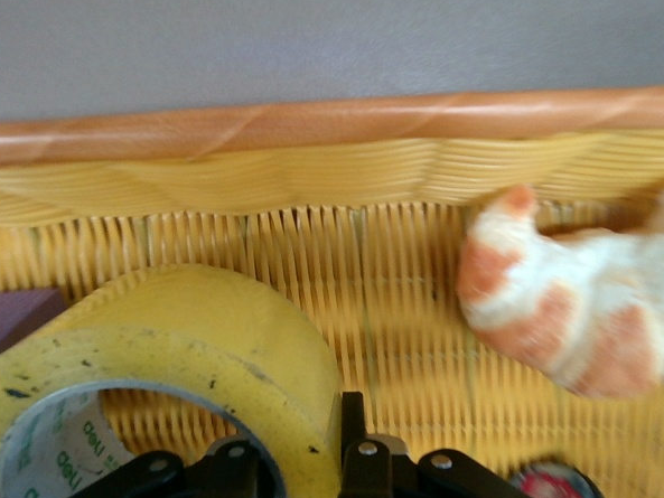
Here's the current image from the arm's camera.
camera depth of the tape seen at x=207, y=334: 10.7cm
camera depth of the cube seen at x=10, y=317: 16.5cm
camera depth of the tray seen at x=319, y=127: 10.5cm
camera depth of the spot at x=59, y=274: 18.1cm
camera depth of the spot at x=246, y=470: 10.7cm
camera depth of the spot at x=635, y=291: 13.9cm
